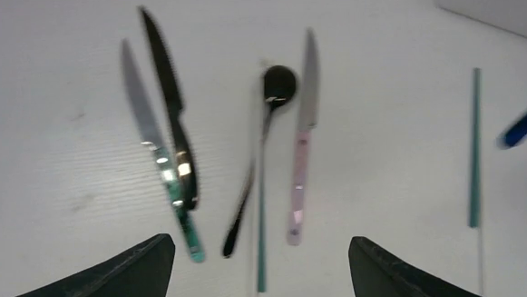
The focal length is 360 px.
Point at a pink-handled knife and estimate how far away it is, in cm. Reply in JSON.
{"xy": [310, 79], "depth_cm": 37.5}
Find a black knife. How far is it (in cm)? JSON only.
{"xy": [170, 87], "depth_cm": 35.1}
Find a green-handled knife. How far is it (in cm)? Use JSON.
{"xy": [145, 119], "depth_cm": 34.4}
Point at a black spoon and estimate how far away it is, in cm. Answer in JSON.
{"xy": [280, 84], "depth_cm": 36.1}
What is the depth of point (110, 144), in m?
0.336
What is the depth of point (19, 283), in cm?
30.9
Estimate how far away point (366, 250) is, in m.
0.127
